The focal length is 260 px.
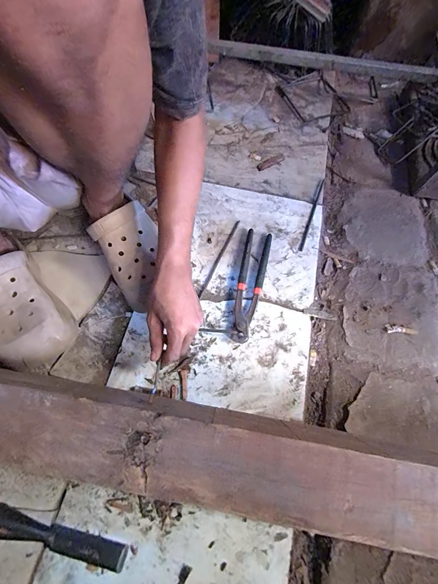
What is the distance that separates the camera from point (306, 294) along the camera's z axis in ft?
1.61

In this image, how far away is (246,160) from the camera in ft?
2.06

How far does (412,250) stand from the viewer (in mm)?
536

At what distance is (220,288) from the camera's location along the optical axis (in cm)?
49.1

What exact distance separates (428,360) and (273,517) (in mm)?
363

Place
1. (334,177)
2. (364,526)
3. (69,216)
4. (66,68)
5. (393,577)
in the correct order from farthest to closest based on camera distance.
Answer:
(334,177) > (69,216) > (393,577) > (364,526) > (66,68)

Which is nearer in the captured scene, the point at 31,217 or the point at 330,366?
the point at 31,217

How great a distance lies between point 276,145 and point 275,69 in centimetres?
28.0

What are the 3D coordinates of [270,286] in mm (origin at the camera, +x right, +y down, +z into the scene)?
(96, -10, 496)

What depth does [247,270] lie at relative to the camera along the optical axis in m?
0.49

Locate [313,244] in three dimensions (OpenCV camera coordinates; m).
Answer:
(0.189, -0.095, 0.532)

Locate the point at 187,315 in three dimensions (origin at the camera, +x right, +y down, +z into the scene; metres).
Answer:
(-0.041, 0.030, 0.344)

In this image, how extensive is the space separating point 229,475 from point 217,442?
0.109ft

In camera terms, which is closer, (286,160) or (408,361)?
(408,361)

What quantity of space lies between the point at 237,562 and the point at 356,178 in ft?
2.46

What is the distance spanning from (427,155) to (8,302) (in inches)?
33.99

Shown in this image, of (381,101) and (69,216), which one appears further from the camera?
(381,101)

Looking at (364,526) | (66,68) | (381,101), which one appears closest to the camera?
(66,68)

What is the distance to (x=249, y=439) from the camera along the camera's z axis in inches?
10.81

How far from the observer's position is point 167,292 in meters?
0.35

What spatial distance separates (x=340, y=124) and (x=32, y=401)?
86.8 cm

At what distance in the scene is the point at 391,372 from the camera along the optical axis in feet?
1.43

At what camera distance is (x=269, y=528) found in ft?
1.16
